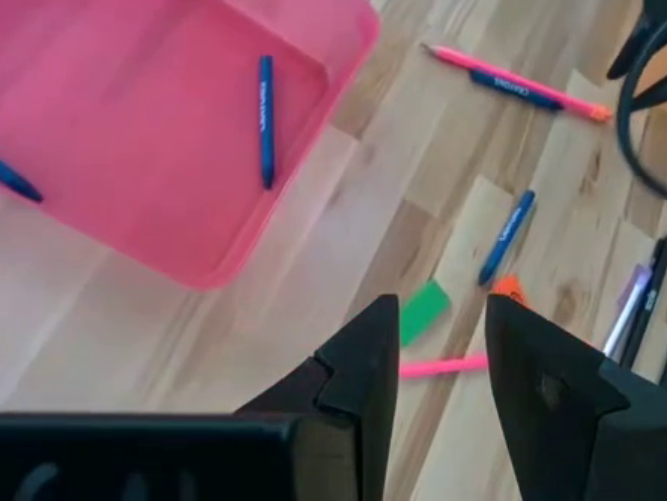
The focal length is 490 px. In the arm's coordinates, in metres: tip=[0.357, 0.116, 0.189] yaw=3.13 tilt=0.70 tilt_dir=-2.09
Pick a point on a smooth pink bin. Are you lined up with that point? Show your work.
Smooth pink bin: at (90, 54)
Spot straight below the gripper: (298, 344)
Gap right in the image ≈ -0.128 m
Gap up in the image ≈ 0.161 m
Image right, in the arm's axes = (cos(yaw), sin(yaw)) = (cos(3.13), sin(3.13)) = (-1.000, 0.012)
Image up, in the arm's axes = (-sin(yaw), cos(yaw)) = (-0.012, -1.000)
Move = gap right × image right + gap up × image up = -0.128 × (-1.000, 0.012) + 0.161 × (-0.012, -1.000) = (0.126, -0.163) m
New position = tip + move = (0.357, 0.116) + (0.126, -0.163) = (0.483, -0.047) m
Length of the move = √(0.126² + (-0.163)²) = 0.206 m
Lined up (within 0.02 m)? 0.206 ≥ 0.02, so no
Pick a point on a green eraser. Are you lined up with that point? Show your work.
Green eraser: at (427, 304)
Spot straight below the gripper: (298, 344)
Gap right in the image ≈ 0.085 m
Gap up in the image ≈ 0.027 m
Image right, in the arm's axes = (cos(yaw), sin(yaw)) = (cos(3.13), sin(3.13)) = (-1.000, 0.012)
Image up, in the arm's axes = (-sin(yaw), cos(yaw)) = (-0.012, -1.000)
Move = gap right × image right + gap up × image up = 0.085 × (-1.000, 0.012) + 0.027 × (-0.012, -1.000) = (-0.085, -0.026) m
New position = tip + move = (0.357, 0.116) + (-0.085, -0.026) = (0.272, 0.090) m
Length of the move = √((-0.085)² + (-0.026)²) = 0.089 m
Lined up (within 0.02 m)? 0.089 ≥ 0.02, so no
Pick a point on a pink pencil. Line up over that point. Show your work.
Pink pencil: at (591, 110)
Spot straight below the gripper: (298, 344)
Gap right in the image ≈ 0.238 m
Gap up in the image ≈ 0.197 m
Image right, in the arm's axes = (cos(yaw), sin(yaw)) = (cos(3.13), sin(3.13)) = (-1.000, 0.012)
Image up, in the arm's axes = (-sin(yaw), cos(yaw)) = (-0.012, -1.000)
Move = gap right × image right + gap up × image up = 0.238 × (-1.000, 0.012) + 0.197 × (-0.012, -1.000) = (-0.240, -0.194) m
New position = tip + move = (0.357, 0.116) + (-0.240, -0.194) = (0.117, -0.078) m
Length of the move = √((-0.240)² + (-0.194)²) = 0.309 m
Lined up to begin with (within 0.02 m)? 0.309 ≥ 0.02, so no
